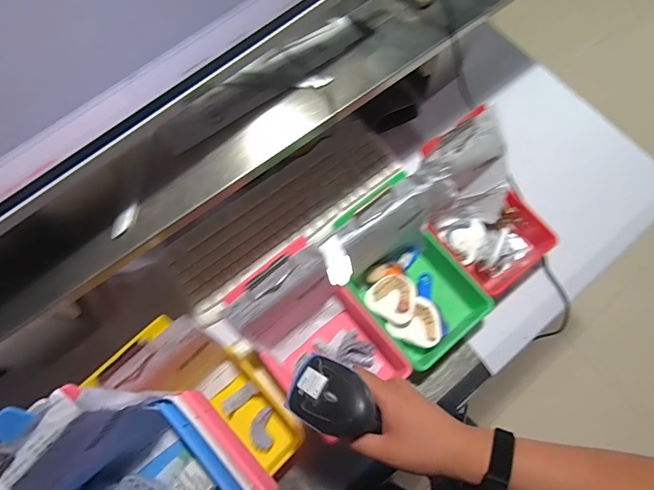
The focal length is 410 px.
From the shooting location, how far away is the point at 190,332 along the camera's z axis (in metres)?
0.510

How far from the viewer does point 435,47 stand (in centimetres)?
54.8

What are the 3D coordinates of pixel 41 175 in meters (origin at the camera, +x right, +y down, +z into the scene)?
(-0.255, -0.063, 0.381)

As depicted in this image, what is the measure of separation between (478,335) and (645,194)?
435 millimetres

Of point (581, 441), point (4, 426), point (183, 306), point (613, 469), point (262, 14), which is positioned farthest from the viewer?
point (581, 441)

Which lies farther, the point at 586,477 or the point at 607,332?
the point at 607,332

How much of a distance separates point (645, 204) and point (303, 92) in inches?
26.66

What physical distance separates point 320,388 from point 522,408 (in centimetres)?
130.6

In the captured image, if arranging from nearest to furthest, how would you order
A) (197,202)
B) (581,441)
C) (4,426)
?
(4,426) < (197,202) < (581,441)

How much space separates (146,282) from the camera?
67.4 centimetres

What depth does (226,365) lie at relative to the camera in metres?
0.642

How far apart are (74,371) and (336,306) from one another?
1.365 feet

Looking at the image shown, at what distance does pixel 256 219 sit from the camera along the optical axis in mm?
701

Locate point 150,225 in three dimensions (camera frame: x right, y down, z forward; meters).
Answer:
(-0.198, -0.023, 0.473)

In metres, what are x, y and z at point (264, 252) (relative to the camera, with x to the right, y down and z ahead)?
(-0.102, 0.012, 0.684)

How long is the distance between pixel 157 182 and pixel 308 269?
0.683 feet

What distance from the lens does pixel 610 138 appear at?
75.8cm

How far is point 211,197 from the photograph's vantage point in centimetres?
49.0

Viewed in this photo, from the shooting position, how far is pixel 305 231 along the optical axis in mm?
694

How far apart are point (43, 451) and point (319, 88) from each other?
0.451m

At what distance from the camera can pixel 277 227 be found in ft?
2.296

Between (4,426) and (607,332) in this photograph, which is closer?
(4,426)

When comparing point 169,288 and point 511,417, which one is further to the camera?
point 511,417
